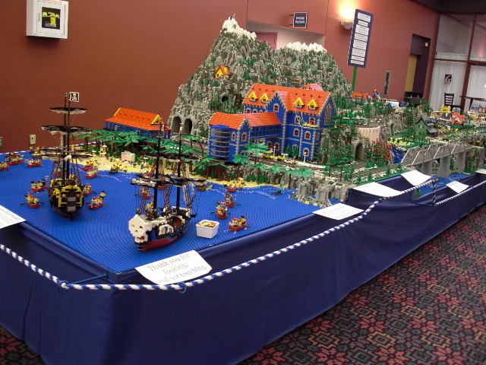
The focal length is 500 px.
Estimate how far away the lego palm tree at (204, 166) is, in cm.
304.4
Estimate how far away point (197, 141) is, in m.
3.220
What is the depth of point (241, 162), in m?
3.122
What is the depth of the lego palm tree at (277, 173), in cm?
306.3
